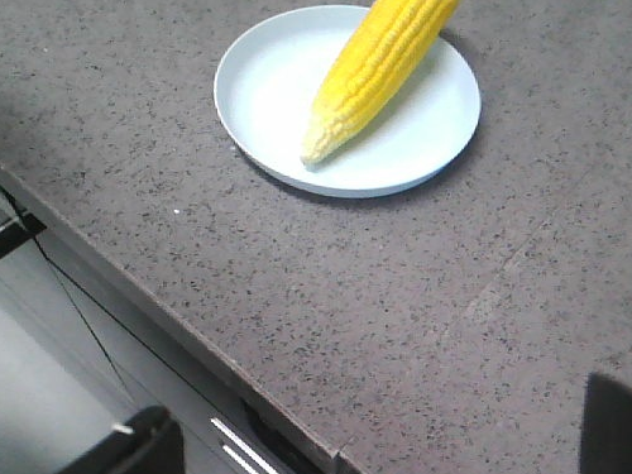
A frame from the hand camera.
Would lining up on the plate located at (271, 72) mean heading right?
nope
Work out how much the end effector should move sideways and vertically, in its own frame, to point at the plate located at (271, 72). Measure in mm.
left by 83 millimetres / up by 50 millimetres
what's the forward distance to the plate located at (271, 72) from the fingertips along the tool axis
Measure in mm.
around 387 millimetres
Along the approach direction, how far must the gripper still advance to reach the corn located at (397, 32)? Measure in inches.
around 13.8 inches
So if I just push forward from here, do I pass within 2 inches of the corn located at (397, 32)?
nope
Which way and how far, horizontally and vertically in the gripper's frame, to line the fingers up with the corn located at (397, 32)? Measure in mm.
right by 9 millimetres / up by 77 millimetres
